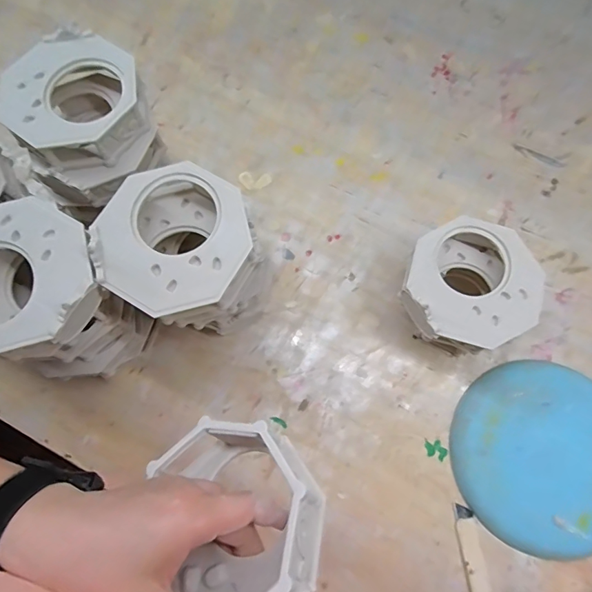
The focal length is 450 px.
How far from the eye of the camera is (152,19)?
620mm

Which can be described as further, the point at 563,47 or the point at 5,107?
the point at 563,47

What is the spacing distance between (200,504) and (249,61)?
0.559 meters

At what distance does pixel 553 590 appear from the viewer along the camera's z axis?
452 mm

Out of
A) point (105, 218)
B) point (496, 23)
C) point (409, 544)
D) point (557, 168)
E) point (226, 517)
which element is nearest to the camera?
point (226, 517)

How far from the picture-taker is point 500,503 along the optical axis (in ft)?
1.515

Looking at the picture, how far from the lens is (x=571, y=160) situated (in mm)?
571

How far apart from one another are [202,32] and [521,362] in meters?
0.585

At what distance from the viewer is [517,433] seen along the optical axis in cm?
47.0

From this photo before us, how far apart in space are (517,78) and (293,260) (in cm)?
39.7

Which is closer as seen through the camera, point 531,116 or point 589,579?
point 589,579

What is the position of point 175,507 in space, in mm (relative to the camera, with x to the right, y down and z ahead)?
(-65, 113, 241)

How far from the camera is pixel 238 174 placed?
1.814 feet

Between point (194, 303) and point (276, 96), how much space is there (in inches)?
14.83

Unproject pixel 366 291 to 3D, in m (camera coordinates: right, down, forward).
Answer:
(0.079, -0.005, 0.517)

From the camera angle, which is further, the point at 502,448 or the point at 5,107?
the point at 502,448

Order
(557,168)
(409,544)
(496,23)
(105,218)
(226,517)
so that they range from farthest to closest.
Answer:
(496,23) > (557,168) > (409,544) > (105,218) > (226,517)

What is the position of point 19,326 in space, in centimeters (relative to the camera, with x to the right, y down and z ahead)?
(-20.3, 2.2, 32.2)

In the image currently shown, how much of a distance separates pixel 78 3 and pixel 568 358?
78.4 centimetres

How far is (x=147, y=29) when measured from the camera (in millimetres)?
610

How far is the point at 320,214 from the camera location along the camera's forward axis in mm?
541

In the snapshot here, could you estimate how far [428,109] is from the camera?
0.587 metres

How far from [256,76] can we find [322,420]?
44.8 cm
